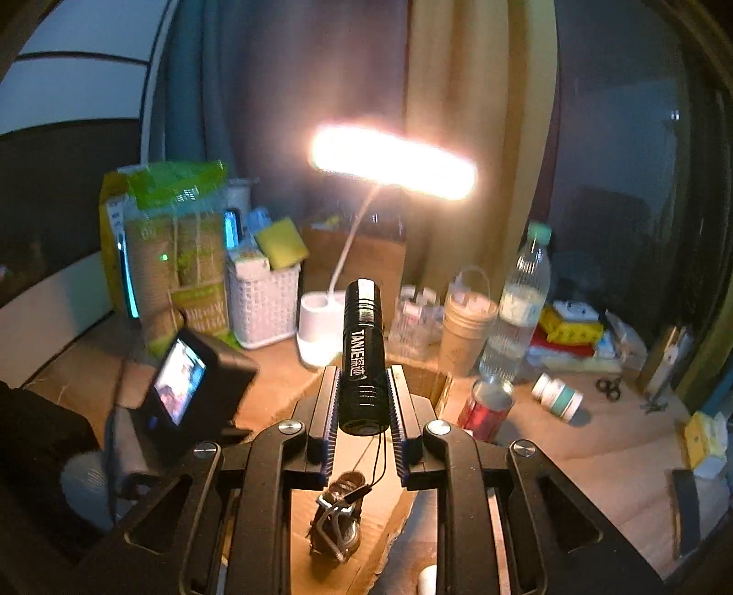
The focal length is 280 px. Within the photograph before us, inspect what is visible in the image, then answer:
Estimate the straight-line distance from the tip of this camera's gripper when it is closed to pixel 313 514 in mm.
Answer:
175

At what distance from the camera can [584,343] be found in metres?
0.41

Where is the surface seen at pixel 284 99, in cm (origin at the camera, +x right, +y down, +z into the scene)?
(-14.4, -36.9, 41.0)

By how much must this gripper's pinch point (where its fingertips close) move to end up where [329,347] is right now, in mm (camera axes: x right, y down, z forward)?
(-49, 34, 280)

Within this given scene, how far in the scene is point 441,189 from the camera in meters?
0.26

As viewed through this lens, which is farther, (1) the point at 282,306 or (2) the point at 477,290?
(2) the point at 477,290

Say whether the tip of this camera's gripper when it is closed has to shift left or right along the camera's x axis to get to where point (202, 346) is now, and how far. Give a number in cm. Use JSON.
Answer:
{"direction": "left", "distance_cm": 9.9}

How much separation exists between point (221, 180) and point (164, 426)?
0.30 meters

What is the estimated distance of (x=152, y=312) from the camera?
0.935 ft

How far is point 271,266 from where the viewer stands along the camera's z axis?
36.5 cm

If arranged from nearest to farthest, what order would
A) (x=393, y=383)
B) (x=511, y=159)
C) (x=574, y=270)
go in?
(x=393, y=383), (x=511, y=159), (x=574, y=270)

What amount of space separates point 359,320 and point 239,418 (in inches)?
9.54

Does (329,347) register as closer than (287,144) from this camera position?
Yes

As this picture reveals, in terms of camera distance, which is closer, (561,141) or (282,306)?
(282,306)

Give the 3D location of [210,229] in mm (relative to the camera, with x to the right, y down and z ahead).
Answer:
(-186, -86, 303)

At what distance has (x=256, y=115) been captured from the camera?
1.415 feet

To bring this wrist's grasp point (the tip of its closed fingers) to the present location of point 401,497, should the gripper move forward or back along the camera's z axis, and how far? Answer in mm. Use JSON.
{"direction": "forward", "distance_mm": 84}

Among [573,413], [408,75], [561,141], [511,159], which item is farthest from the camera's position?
[561,141]

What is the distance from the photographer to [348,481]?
18.0 centimetres

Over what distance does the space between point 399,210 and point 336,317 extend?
22.3cm

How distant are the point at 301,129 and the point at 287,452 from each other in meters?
0.52

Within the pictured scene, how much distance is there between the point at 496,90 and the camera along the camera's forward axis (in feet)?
1.13

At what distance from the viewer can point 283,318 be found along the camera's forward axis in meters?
0.41

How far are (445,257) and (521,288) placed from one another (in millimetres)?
204

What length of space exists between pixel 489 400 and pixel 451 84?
0.49 m

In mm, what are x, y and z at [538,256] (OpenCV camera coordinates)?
(223, -55, 305)

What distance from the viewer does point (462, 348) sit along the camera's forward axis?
364 mm
